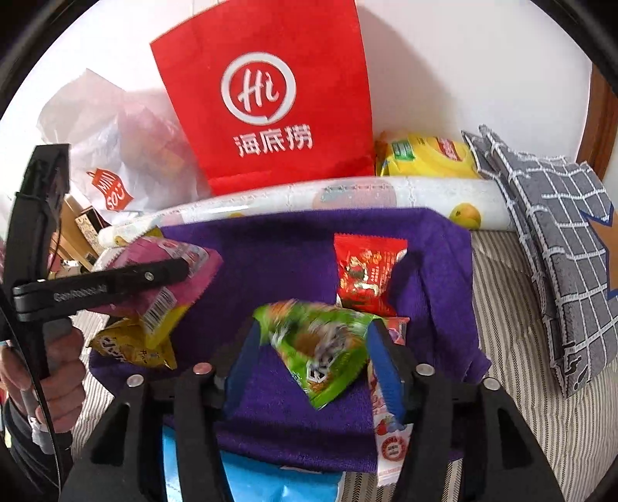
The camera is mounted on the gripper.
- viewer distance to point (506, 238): 207 mm
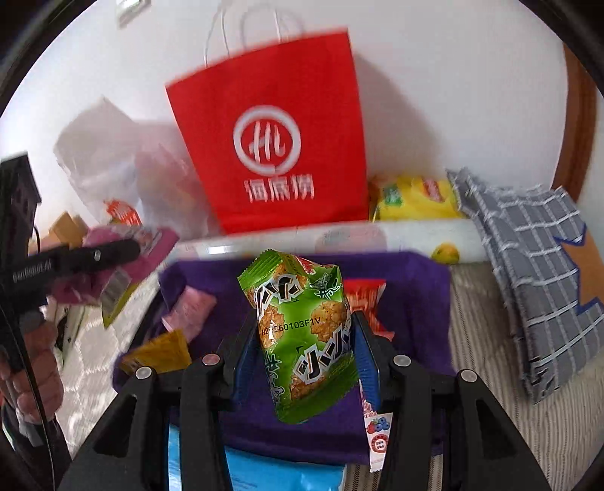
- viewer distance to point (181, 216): 329 mm
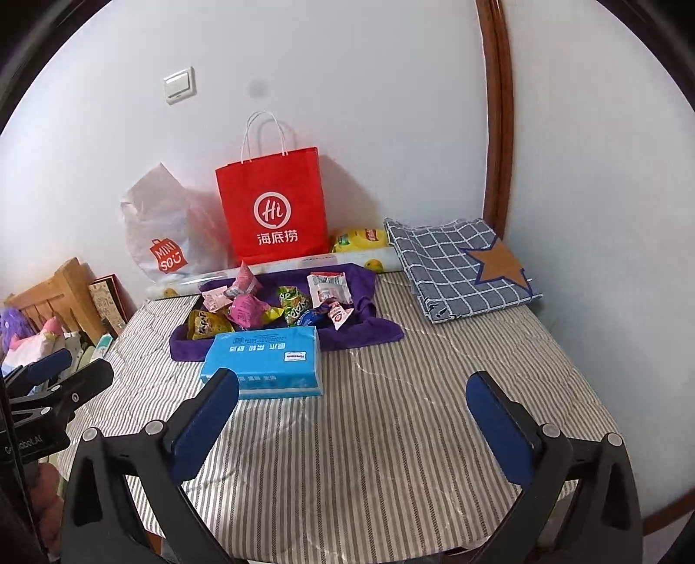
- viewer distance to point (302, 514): 197 mm
